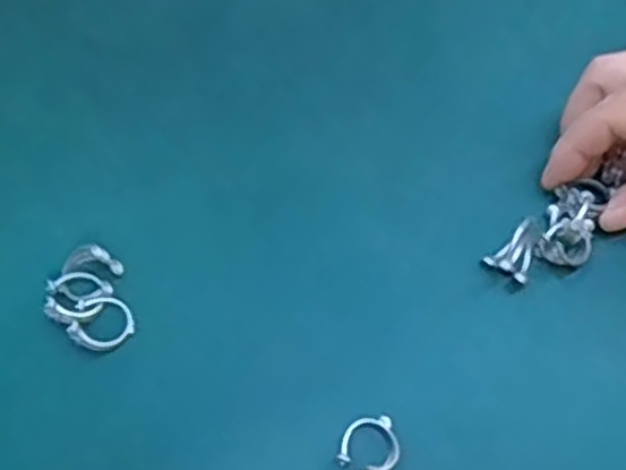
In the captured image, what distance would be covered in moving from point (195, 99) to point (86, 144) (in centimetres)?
5.1

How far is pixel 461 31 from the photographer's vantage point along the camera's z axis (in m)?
0.383

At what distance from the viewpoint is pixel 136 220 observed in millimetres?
340

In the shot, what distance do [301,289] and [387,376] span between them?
0.163ft

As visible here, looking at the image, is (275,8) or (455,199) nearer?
(455,199)

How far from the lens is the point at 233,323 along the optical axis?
1.064 feet

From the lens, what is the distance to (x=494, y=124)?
0.363 metres

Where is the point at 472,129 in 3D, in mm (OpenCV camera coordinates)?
(72, -48, 362)

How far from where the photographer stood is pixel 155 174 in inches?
13.77

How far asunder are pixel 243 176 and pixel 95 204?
6.3 centimetres

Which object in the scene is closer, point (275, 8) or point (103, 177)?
point (103, 177)

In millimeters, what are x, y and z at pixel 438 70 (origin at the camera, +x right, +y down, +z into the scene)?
(59, -77, 375)

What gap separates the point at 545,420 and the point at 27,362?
0.201 meters

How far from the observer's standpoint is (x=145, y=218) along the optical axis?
0.341m

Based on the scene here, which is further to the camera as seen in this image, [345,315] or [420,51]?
[420,51]

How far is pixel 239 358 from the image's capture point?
318 mm

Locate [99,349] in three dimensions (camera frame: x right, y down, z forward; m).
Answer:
(-0.082, 0.044, 0.314)

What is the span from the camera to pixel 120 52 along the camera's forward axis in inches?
14.84

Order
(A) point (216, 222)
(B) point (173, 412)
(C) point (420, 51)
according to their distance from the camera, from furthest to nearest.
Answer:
(C) point (420, 51) > (A) point (216, 222) > (B) point (173, 412)

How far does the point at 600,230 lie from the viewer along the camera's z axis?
0.333 metres

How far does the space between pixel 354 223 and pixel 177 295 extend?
79 millimetres

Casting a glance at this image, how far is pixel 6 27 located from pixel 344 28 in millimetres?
156

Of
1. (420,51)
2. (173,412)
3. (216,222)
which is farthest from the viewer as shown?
(420,51)
